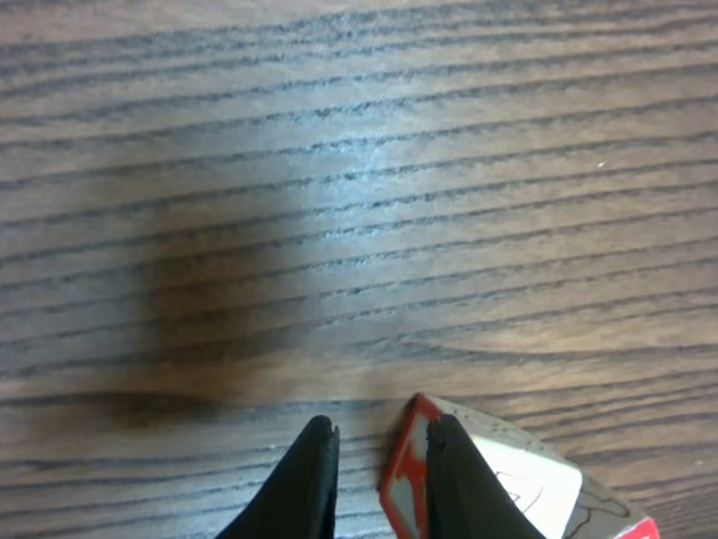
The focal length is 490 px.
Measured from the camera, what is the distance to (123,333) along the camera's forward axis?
109 mm

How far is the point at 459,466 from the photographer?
0.237 feet

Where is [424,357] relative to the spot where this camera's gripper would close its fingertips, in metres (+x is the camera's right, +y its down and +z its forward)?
(0.014, -0.011, 0.030)

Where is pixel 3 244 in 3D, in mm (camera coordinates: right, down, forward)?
(-74, -5, 103)

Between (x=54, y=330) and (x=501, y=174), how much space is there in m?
0.11

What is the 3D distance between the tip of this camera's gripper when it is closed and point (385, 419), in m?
0.03

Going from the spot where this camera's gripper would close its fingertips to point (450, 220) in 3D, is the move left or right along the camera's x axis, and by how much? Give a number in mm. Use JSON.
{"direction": "right", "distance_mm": 21}

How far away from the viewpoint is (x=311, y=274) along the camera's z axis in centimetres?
11.7

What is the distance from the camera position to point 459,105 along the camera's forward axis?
0.12m

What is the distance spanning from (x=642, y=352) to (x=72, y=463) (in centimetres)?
15.1

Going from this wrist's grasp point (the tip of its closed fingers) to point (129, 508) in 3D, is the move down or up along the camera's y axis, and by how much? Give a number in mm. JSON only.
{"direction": "down", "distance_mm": 21}

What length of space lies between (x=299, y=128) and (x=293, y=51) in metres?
0.02

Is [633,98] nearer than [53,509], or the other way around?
[53,509]

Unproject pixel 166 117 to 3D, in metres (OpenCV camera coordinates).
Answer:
(-0.042, -0.033, 0.108)

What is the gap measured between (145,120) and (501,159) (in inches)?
3.39

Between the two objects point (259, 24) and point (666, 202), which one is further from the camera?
point (666, 202)

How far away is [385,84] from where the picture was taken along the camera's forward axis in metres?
0.12

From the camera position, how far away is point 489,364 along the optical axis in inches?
5.08

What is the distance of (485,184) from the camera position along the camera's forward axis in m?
0.13

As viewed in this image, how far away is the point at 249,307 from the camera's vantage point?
0.12 metres

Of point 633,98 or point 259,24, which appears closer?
point 259,24

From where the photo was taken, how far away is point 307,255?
0.12 metres

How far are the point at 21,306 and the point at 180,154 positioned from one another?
0.05 metres

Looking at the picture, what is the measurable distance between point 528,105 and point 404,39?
3.7cm

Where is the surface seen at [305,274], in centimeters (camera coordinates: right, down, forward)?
(-1.3, 0.1, 11.7)
